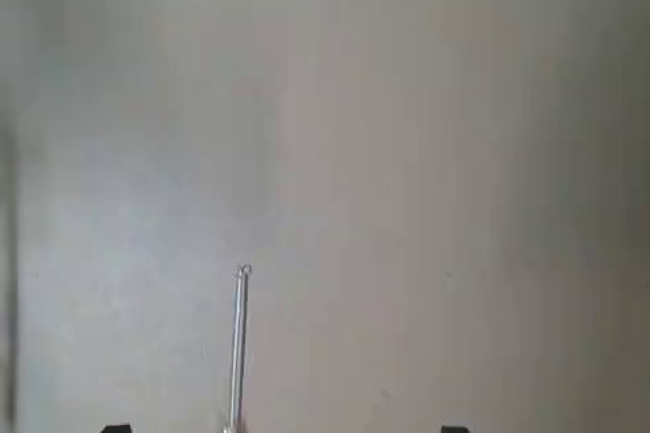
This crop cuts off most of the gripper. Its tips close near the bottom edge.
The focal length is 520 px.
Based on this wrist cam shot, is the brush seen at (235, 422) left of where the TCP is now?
Yes
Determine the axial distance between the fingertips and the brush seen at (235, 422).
168 millimetres
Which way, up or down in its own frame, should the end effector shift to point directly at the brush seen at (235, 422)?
Down
